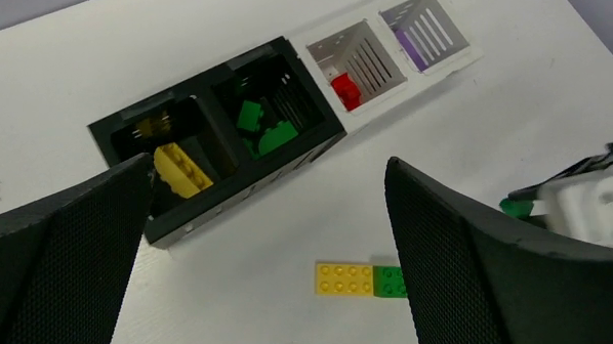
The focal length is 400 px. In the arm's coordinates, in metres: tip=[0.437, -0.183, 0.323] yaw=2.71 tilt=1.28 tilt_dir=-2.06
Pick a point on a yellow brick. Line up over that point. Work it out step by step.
Yellow brick: at (184, 167)
Going straight down, the gripper lands at: (223, 237)
Offset right in the image: about -0.047 m
Offset up in the image: about 0.063 m
Image right, in the arm's axes = (cos(yaw), sin(yaw)) = (cos(2.71), sin(2.71)) = (-0.908, 0.418)
Image up, in the arm's axes = (-sin(yaw), cos(yaw)) = (-0.418, -0.908)
Move = offset right * image right + offset up * image up = -0.047 * (-0.908, 0.418) + 0.063 * (-0.418, -0.908) = (0.016, -0.077) m
Goal = tip + move = (0.437, -0.183) + (0.016, -0.077) = (0.453, -0.260) m
Distance to move = sqrt(0.016^2 + (-0.077)^2) = 0.079 m
Lined up already (within 0.02 m)? 0.079 >= 0.02, so no
